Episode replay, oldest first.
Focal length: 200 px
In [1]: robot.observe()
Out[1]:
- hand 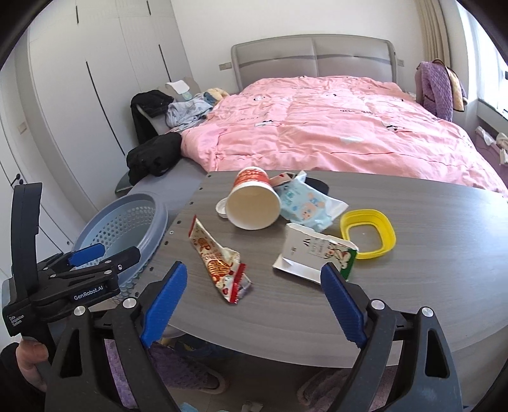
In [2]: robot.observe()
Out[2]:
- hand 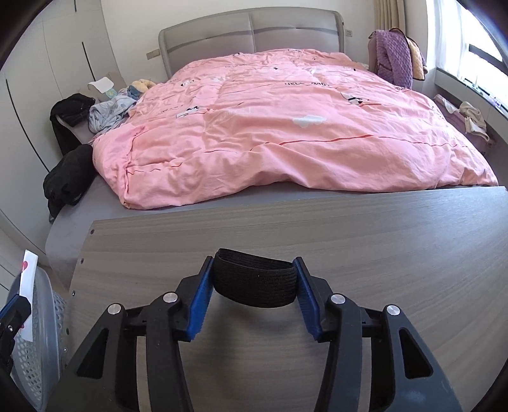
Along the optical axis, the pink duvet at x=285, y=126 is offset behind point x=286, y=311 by 29.1 cm.
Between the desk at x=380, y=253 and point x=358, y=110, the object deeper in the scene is point x=358, y=110.
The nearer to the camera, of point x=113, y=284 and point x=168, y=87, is point x=113, y=284.
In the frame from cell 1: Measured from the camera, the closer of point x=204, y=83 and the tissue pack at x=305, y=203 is the tissue pack at x=305, y=203.
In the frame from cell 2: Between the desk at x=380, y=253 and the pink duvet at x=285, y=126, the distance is 36.0 cm.
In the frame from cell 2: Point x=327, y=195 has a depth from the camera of 33.1 cm.
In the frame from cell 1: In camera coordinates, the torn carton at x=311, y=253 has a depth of 19.5 cm.
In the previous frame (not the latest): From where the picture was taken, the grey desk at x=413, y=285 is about 15.8 cm away.
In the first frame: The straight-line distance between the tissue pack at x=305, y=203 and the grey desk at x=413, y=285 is 17.5 cm.
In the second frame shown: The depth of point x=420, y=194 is 15.9 cm.
